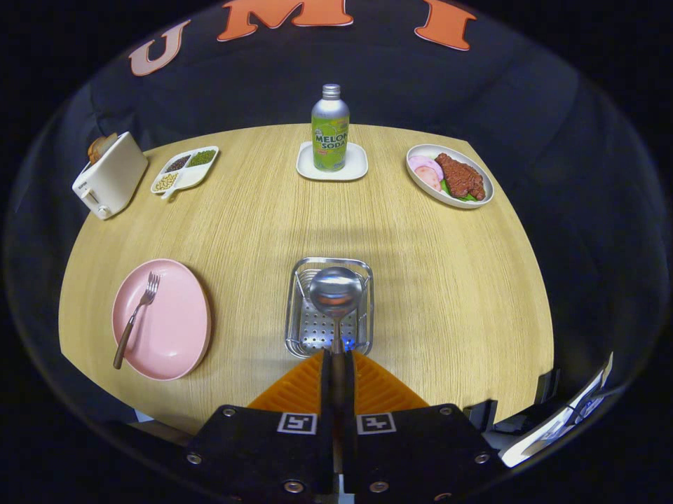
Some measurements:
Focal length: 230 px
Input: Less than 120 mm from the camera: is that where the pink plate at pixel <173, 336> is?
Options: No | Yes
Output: No
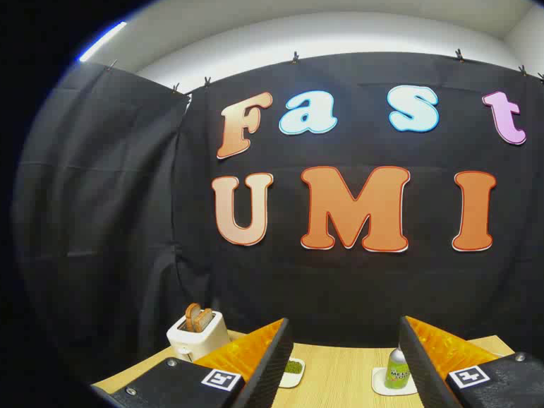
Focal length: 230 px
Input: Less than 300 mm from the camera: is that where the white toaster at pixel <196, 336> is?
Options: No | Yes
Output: No
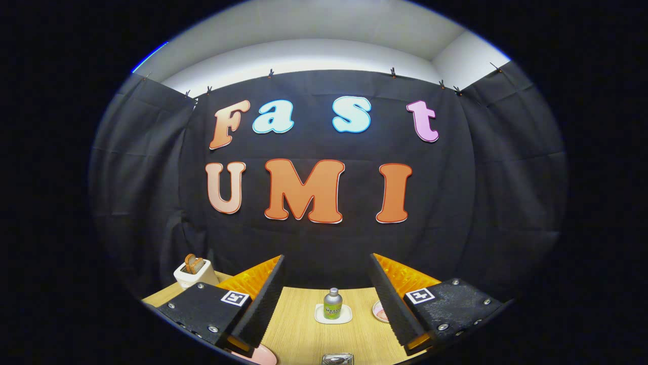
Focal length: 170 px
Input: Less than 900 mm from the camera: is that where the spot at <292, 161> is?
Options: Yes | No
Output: Yes
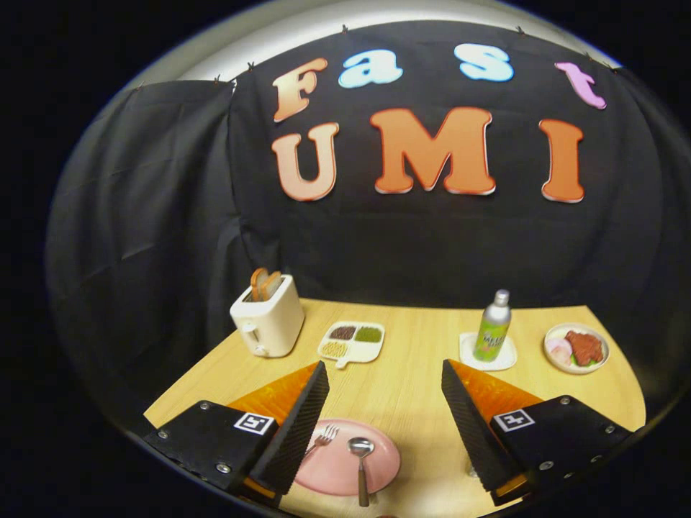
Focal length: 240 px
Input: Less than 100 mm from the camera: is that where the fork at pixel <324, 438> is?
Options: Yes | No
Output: No
